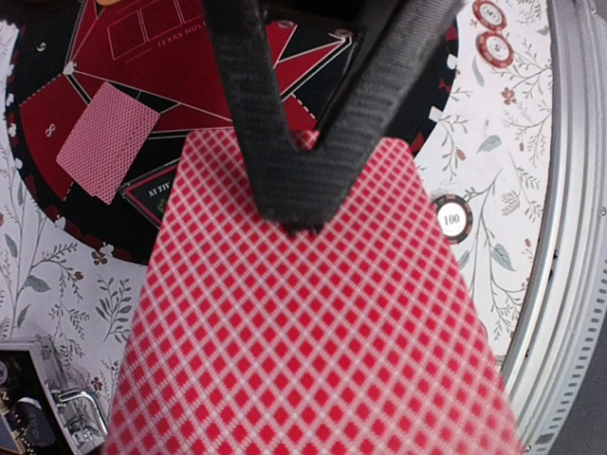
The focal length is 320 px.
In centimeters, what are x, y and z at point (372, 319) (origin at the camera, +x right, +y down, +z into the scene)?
(1.3, 1.8, 5.6)

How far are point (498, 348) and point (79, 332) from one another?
1.276ft

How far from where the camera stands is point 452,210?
234mm

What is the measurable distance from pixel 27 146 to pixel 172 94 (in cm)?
17.2

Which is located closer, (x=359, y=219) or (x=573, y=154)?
(x=359, y=219)

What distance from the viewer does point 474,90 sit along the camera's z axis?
24.3cm

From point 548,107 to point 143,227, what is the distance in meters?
0.392

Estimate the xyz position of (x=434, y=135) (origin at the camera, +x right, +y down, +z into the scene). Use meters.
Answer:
(0.110, -0.072, 0.243)

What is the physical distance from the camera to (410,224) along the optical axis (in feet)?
0.220

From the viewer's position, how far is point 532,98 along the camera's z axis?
0.798 ft

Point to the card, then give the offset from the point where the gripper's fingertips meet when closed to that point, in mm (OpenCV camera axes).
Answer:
[303, 332], offset (0, -32, -39)

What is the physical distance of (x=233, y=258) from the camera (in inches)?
2.49

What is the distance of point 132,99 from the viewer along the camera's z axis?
239 mm

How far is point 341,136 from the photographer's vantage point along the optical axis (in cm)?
6.2

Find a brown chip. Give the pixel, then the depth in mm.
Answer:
(452, 218), 234 mm

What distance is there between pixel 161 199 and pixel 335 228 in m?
0.204

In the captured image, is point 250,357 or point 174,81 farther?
point 174,81

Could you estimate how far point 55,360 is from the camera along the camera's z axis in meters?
0.238
